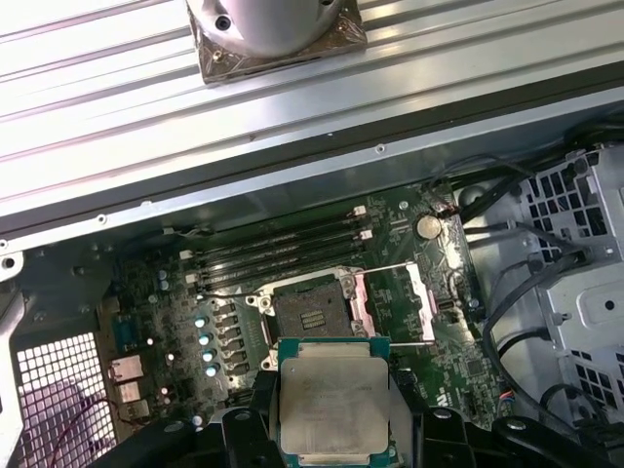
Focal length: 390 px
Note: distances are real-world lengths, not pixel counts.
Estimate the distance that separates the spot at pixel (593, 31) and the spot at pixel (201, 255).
Roughly 0.400 m.

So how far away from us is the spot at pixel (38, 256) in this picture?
Roughly 0.212 m.

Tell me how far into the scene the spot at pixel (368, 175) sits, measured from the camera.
Roughly 0.268 m.

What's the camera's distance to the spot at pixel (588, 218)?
Roughly 0.266 m.

